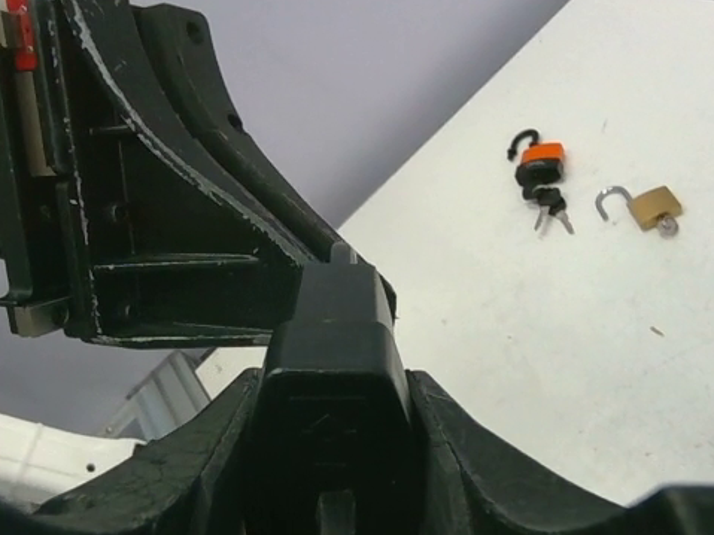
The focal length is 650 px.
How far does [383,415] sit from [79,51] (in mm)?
136

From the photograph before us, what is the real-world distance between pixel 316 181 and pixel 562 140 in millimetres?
296

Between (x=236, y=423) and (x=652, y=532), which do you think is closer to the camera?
(x=652, y=532)

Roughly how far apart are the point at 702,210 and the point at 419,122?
39.6 cm

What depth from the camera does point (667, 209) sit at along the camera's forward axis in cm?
57.3

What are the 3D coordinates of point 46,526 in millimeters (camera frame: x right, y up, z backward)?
(-20, -17, -40)

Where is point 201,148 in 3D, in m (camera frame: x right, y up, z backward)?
(-0.044, 0.034, -0.185)

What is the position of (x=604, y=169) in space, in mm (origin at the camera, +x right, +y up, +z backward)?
(245, 97, -649)

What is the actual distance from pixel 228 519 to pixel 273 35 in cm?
68.6

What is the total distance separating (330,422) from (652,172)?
0.60 meters

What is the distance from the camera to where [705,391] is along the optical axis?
0.47 m

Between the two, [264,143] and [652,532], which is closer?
[652,532]

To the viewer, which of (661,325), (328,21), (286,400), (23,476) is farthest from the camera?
(328,21)

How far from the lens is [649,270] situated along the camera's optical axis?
0.56 meters

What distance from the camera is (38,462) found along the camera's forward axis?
0.47 m

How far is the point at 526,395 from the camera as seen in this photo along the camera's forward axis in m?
0.55

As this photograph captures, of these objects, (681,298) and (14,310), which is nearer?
(14,310)

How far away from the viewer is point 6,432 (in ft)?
1.55

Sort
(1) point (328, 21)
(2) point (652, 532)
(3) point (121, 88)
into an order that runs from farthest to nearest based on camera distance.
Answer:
1. (1) point (328, 21)
2. (3) point (121, 88)
3. (2) point (652, 532)

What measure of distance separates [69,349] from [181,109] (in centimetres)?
64.1

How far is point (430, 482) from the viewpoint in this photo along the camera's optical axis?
101 millimetres

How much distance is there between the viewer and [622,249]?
583 millimetres

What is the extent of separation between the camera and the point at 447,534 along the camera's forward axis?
0.276 feet
